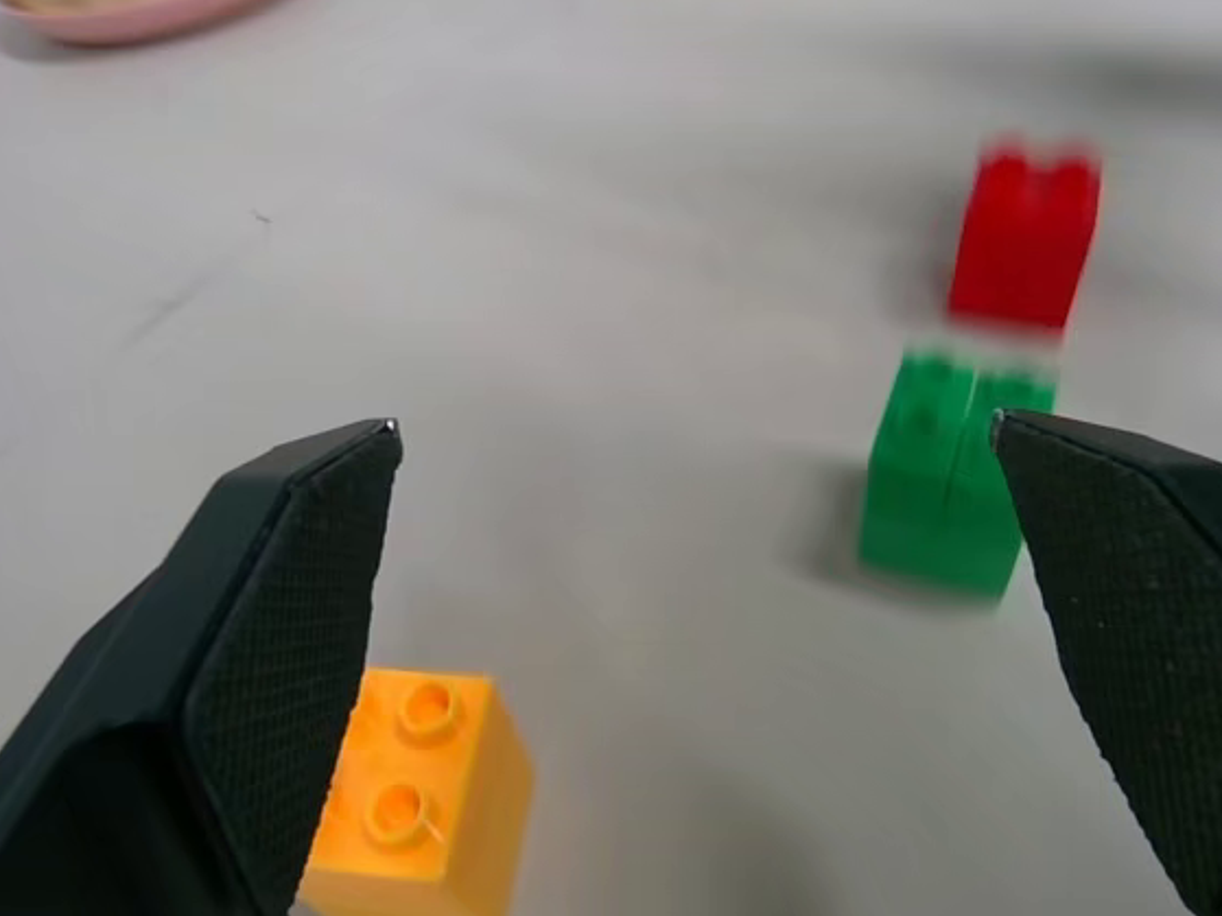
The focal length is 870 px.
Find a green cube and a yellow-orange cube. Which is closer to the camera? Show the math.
Green cube: pixel (949, 471), depth ≈ 16.3 cm
Yellow-orange cube: pixel (407, 825), depth ≈ 12.6 cm
Compare the depths: 12.6 < 16.3
Answer: yellow-orange cube
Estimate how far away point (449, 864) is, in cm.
12.3
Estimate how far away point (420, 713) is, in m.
0.14
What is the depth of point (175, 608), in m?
0.06
